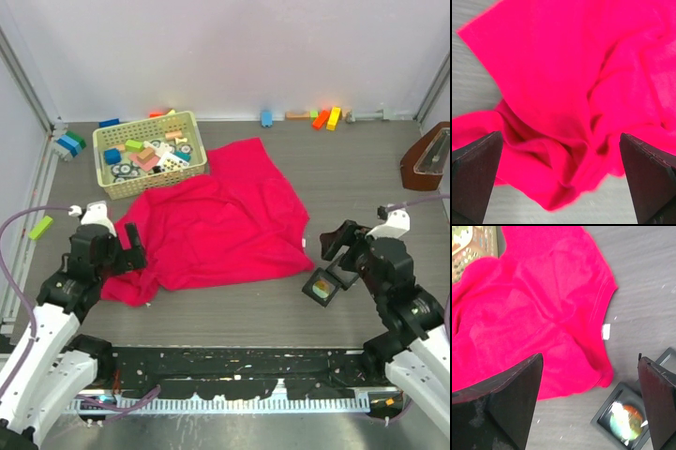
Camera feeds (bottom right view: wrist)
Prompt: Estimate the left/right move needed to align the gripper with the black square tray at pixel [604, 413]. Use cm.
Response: right: 1.8

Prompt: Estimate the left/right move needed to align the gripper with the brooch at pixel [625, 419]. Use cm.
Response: right: 4.5

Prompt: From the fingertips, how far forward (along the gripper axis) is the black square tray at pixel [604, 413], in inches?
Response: 0.6

